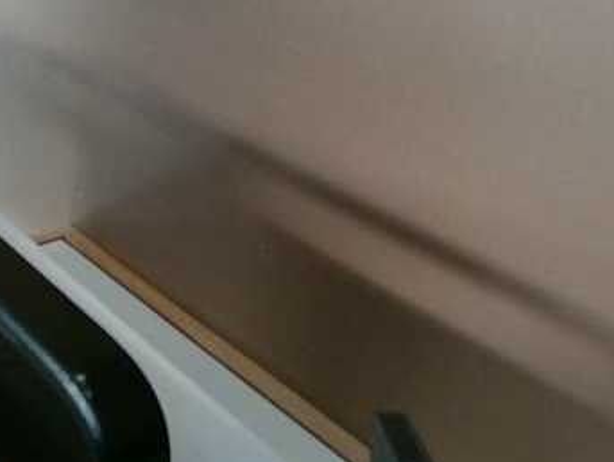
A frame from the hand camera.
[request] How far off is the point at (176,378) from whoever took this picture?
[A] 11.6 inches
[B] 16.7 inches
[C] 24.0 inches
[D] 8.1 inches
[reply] D
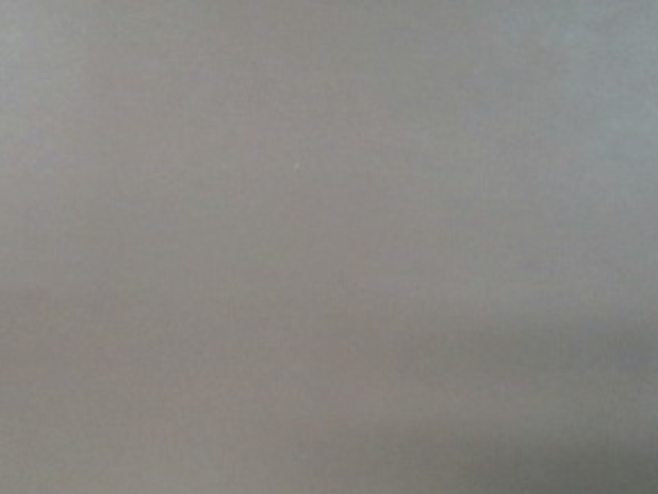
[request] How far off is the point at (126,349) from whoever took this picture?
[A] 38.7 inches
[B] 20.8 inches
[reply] B
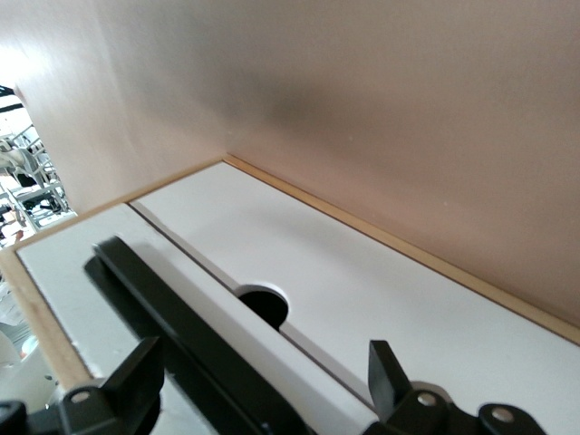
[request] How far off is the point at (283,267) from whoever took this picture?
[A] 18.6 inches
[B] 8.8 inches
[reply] B
